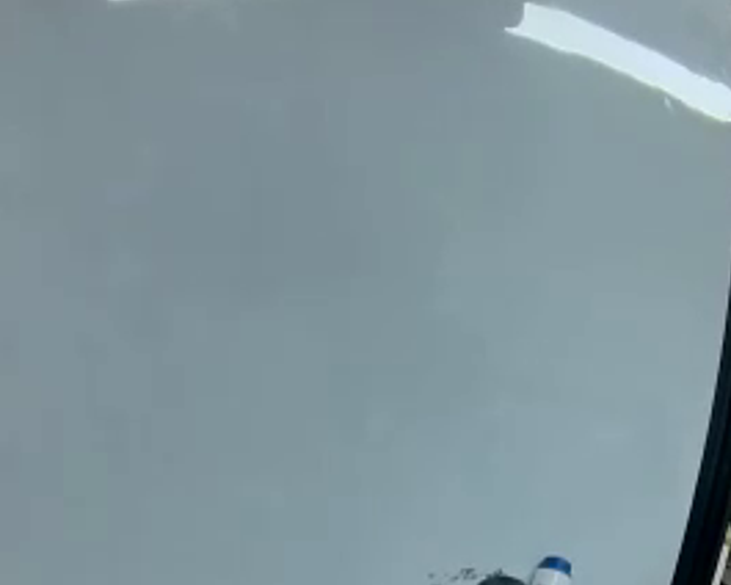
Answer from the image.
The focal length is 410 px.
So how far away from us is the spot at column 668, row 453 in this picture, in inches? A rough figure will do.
7 inches.
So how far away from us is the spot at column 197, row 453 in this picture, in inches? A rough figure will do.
5 inches.
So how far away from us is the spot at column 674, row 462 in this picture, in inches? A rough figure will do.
7 inches.
